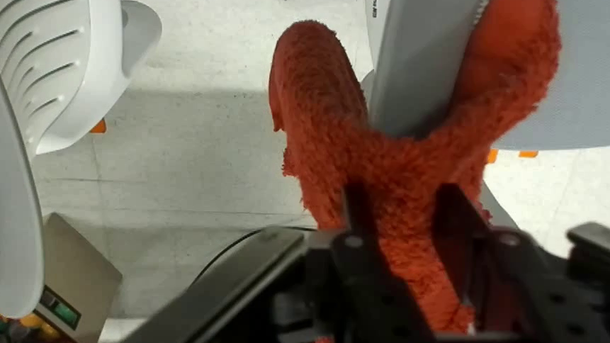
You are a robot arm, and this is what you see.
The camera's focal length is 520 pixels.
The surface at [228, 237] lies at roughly 140.5 centimetres from the camera.
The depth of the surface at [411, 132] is 17.6 centimetres.
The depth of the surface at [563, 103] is 64.8 centimetres.
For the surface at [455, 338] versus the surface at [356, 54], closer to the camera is the surface at [455, 338].
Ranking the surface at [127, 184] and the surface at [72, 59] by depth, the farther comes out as the surface at [127, 184].
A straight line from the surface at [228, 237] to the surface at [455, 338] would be 134.0 centimetres long.
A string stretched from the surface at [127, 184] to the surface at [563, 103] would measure 102.5 centimetres.
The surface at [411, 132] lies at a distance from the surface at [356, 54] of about 101.4 centimetres.
